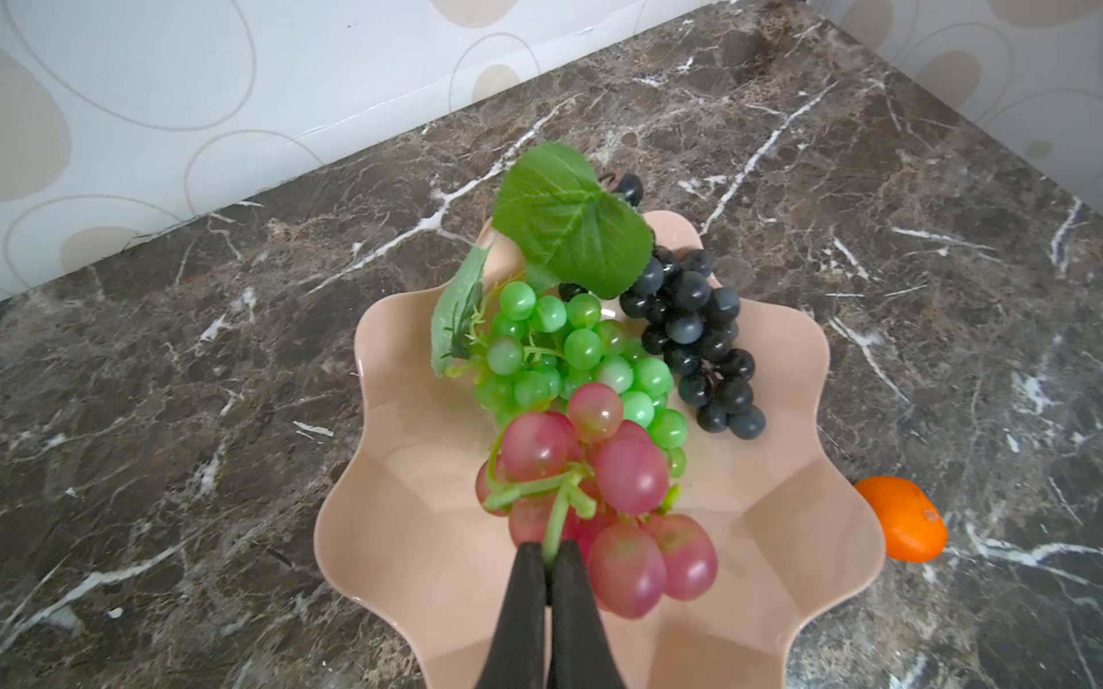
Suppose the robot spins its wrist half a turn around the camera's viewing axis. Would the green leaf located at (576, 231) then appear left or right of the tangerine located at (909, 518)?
Right
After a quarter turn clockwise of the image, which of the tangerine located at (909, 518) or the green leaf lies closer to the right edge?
The green leaf
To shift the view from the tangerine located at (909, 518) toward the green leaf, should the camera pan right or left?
Left
